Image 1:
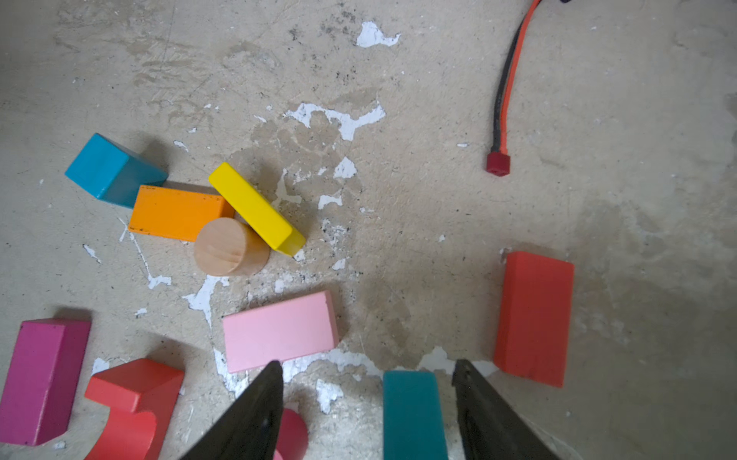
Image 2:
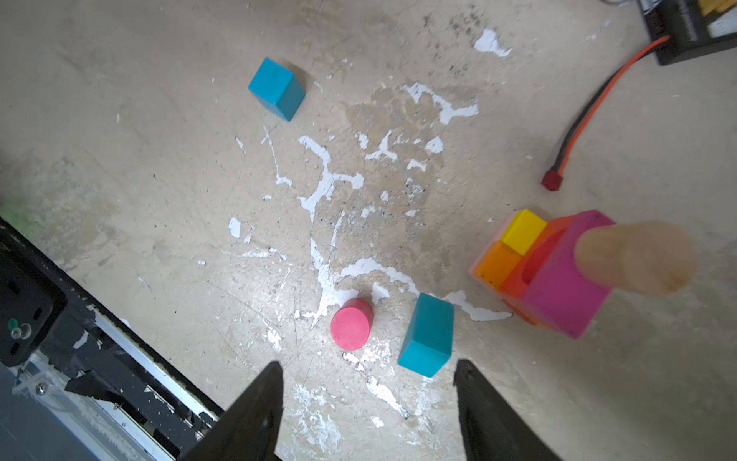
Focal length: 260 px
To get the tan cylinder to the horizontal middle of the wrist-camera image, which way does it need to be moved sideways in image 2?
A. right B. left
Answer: B
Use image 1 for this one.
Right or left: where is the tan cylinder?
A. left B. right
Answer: A
